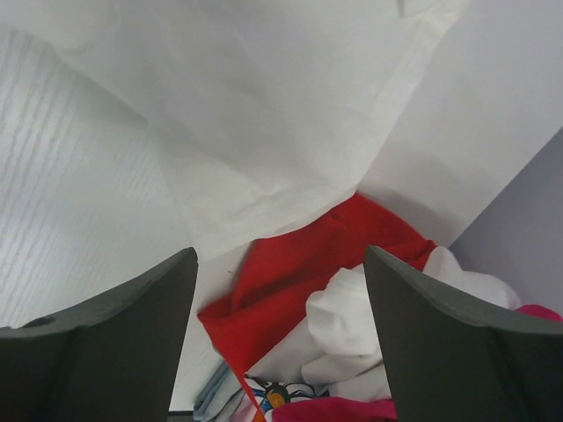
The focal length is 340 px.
If you stretched a string from the red tee near (352, 237) straight to pixel (148, 103), how long would it be, in cm?
approximately 16.2 cm
depth of the red tee near (352, 237)
Use cm.
approximately 25.4 cm
How far is pixel (310, 245) located from pixel (235, 244), in cm?
approximately 5.3 cm
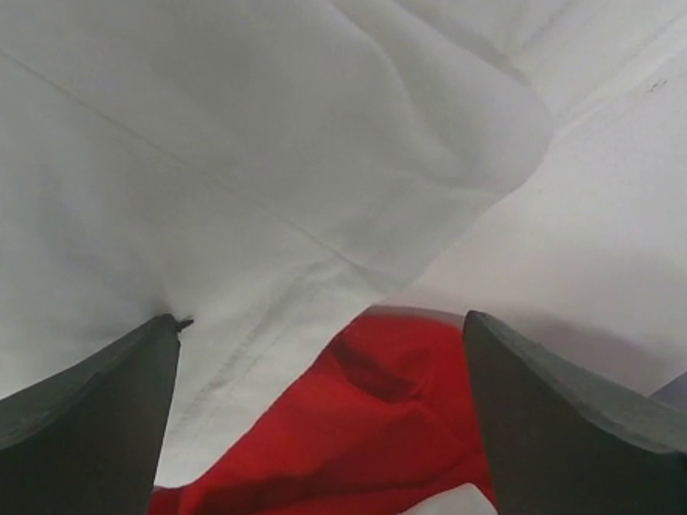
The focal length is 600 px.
If you stretched a string from pixel (134, 176) straight to pixel (566, 93), how long would it be, in cm?
approximately 10.6 cm
depth of the red t-shirt near (354, 435)
Use cm.
approximately 19.8 cm
How far is the red t-shirt near (354, 435) located from pixel (202, 125), in cm?
approximately 11.8 cm
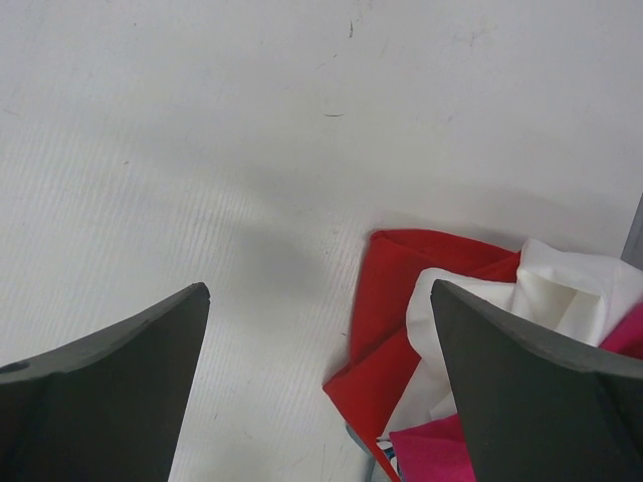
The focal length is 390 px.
If you stretched a string from the red shirt near (397, 312) straight to pixel (130, 435), how long would it be, in cm?
approximately 23.5 cm
depth of pixel (130, 435)
Use cm.
approximately 9.0 cm
How far is pixel (113, 401) located from pixel (313, 61), in cm?
approximately 28.3 cm
